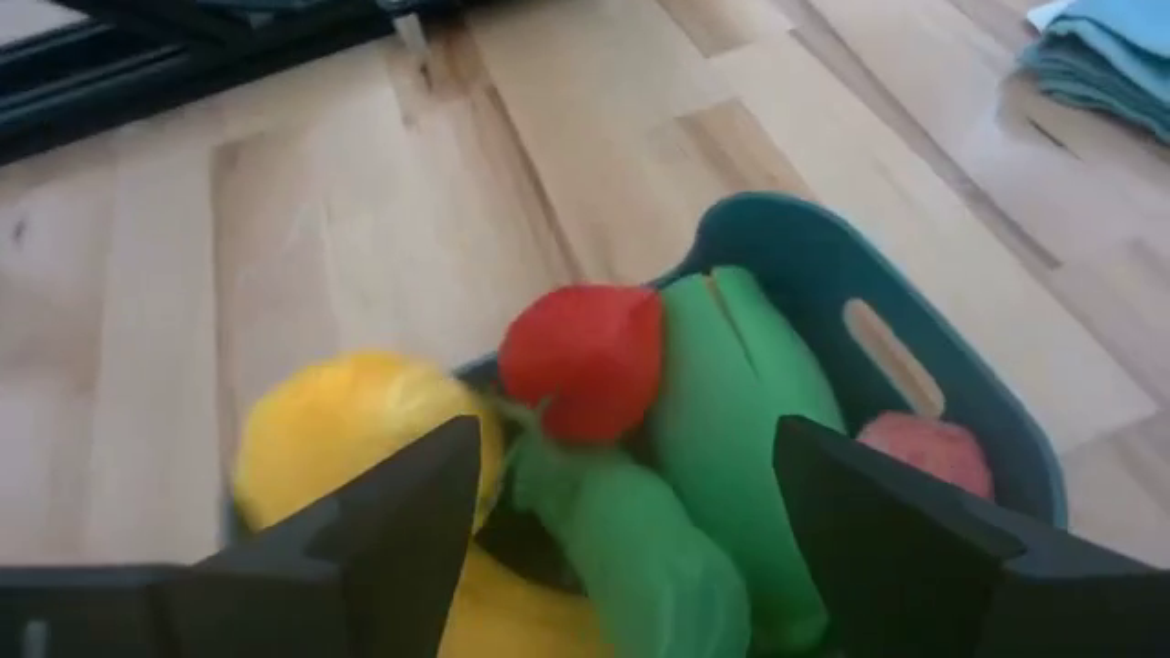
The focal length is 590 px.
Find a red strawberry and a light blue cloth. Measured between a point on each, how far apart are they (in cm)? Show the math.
Red strawberry: at (582, 339), depth ~ 13.3 cm
Light blue cloth: at (1099, 55), depth ~ 21.8 cm
Difference across the image ~ 21.8 cm
Depth difference = 21.8 - 13.3 = 8.5 cm
Distance = sqrt(difference across the image**2 + depth difference**2) = sqrt(21.8**2 + 8.5**2) = 23.4 cm
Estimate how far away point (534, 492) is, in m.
0.143
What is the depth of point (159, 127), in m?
0.302
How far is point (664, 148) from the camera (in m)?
0.245
